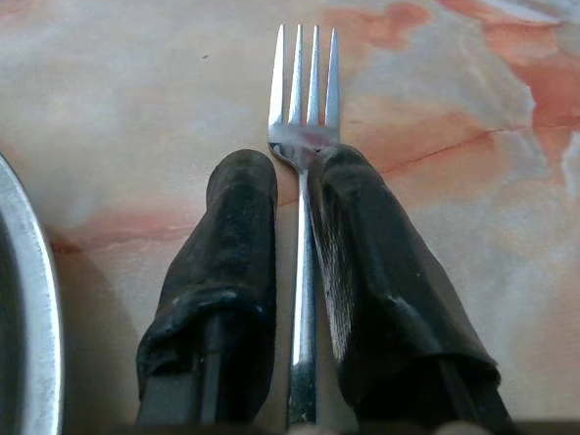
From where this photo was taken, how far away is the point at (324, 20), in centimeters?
17.4 centimeters

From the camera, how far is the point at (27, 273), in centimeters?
6.7 centimeters

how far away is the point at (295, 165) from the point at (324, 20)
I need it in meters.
0.082 meters

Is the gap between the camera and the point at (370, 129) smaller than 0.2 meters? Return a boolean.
true

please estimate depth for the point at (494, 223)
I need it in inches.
4.6 inches

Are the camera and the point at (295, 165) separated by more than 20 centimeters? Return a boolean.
false

